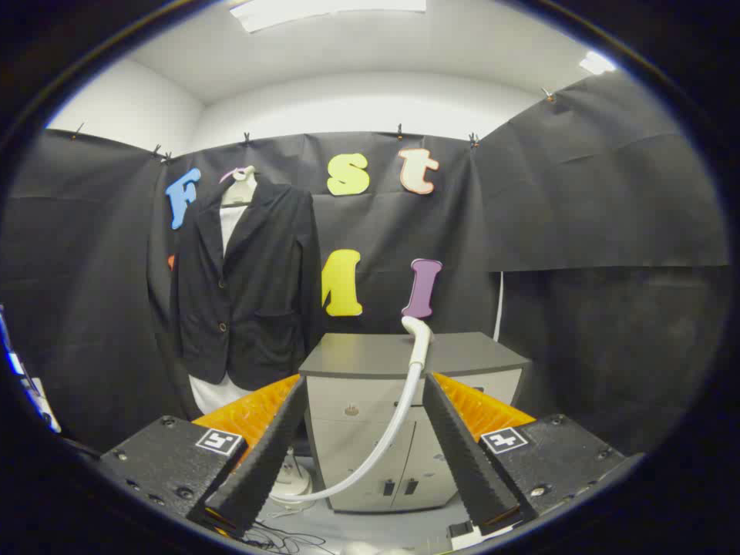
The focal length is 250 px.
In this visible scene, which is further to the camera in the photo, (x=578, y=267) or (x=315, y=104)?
(x=315, y=104)

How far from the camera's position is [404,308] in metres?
1.103

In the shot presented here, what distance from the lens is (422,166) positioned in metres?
1.059

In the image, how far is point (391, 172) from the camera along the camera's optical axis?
1.073 metres

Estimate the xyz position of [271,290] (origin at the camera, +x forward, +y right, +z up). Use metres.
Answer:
(0.587, -0.245, -0.038)

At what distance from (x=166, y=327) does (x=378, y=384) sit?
1.195 metres

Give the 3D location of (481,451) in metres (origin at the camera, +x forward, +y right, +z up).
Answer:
(0.060, 0.041, -0.072)

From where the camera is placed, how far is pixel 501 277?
1049 mm

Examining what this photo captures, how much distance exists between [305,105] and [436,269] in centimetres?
128.4

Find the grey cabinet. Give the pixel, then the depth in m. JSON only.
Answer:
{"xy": [375, 358], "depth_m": 0.590}

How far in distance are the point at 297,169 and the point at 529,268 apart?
112.5 cm

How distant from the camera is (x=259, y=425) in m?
0.080

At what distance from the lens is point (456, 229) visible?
1.092 metres

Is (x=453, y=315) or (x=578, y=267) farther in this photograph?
(x=453, y=315)

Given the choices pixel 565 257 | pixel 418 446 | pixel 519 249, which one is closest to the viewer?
pixel 418 446

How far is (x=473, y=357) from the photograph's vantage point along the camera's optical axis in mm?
551

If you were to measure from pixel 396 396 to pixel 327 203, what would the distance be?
0.932 metres

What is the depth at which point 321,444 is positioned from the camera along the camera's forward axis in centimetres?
49.8
